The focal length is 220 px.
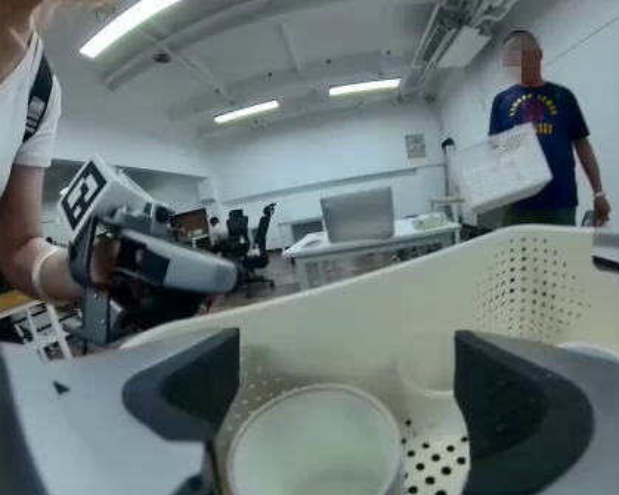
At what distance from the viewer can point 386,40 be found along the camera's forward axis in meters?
2.470

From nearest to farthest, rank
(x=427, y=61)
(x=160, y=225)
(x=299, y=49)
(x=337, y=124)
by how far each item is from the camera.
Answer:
1. (x=160, y=225)
2. (x=427, y=61)
3. (x=299, y=49)
4. (x=337, y=124)

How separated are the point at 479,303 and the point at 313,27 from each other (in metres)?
3.669

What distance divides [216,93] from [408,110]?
3.998 meters

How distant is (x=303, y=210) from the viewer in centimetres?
502.8

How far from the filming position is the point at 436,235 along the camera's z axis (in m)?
0.961

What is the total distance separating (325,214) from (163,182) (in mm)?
4863

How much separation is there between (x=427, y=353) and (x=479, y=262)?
0.093 metres

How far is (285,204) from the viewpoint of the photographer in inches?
199.79

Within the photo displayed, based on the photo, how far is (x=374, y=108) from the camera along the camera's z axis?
13.651 ft

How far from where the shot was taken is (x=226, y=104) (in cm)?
365.9

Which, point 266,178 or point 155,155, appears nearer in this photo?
point 155,155

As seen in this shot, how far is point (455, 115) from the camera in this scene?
126.81 inches

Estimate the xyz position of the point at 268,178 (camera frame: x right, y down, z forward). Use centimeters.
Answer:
(-97.7, -158.1, 498.9)

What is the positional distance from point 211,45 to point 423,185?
4.680 meters

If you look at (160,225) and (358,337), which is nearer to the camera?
(358,337)

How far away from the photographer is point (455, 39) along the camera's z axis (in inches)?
66.25

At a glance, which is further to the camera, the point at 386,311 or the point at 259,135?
the point at 259,135

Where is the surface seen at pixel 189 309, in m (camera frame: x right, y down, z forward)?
(-0.102, 0.053, 0.181)

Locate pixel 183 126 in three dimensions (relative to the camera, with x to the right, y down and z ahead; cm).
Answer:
(-277.8, -250.8, 415.2)

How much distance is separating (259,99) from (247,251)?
303.4cm

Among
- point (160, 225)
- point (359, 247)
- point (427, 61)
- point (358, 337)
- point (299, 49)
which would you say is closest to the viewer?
point (358, 337)

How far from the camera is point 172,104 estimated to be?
11.898 ft
